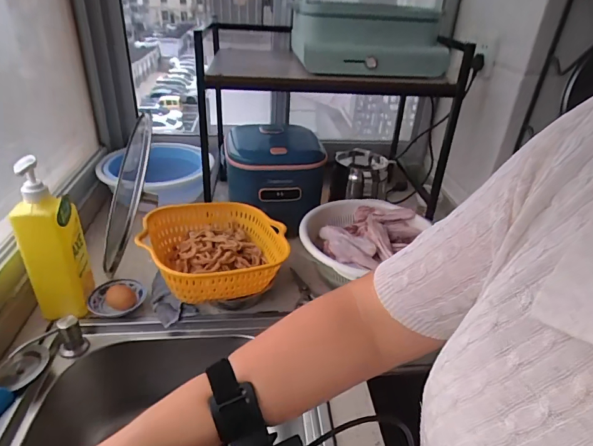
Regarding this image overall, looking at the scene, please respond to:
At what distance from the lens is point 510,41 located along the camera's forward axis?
89.0 cm

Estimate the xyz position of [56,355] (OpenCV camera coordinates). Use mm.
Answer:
(-386, 213, 650)

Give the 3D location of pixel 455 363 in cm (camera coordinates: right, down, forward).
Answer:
(9.5, 8.4, 24.2)

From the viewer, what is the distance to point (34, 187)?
1.968ft

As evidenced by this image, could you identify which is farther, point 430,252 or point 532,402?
point 430,252

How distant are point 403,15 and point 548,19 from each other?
266 millimetres

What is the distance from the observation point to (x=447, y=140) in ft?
2.888

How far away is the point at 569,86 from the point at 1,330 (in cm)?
109.1

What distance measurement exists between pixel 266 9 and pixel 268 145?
400 mm

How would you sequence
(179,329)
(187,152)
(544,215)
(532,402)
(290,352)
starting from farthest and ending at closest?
(187,152), (179,329), (290,352), (544,215), (532,402)

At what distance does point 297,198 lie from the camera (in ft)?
2.960

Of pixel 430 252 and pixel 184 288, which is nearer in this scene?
pixel 430 252

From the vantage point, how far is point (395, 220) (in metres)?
0.854

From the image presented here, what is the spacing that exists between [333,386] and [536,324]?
180 mm

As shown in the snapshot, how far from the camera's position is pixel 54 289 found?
0.680 m

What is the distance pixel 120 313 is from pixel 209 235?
0.665ft

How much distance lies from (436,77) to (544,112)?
23.0cm

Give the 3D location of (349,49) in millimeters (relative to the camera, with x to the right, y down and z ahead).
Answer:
(103, -340, 792)

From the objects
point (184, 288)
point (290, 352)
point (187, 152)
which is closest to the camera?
point (290, 352)

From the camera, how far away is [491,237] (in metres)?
0.259

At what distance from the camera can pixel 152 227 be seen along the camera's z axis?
0.749 meters

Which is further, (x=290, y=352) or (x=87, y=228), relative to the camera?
(x=87, y=228)

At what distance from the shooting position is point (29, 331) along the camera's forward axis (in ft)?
2.195
